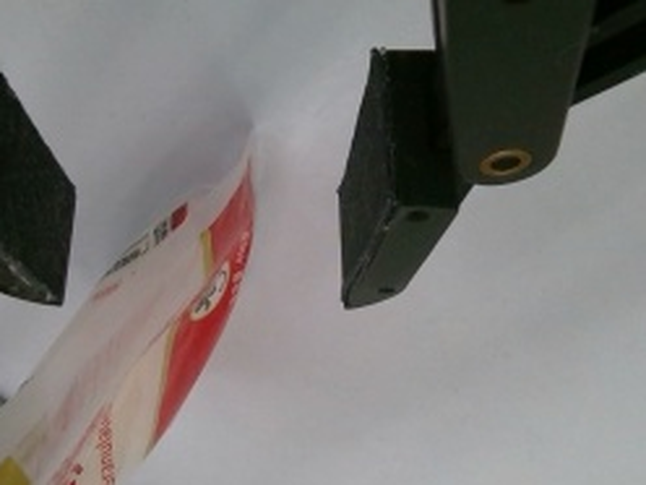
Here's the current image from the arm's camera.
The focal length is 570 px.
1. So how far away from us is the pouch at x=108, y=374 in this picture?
115 mm
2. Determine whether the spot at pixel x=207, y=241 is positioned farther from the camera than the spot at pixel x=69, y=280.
no
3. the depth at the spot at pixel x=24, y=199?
87 mm
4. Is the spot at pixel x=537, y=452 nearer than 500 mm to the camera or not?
yes
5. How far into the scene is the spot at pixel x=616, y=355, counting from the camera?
215 mm
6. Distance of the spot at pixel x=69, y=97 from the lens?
191 mm
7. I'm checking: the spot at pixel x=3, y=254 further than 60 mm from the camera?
yes
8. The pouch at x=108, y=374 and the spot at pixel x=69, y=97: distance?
118 mm
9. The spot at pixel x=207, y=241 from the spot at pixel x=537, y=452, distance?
178 mm
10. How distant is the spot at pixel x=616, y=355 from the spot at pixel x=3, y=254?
208 mm
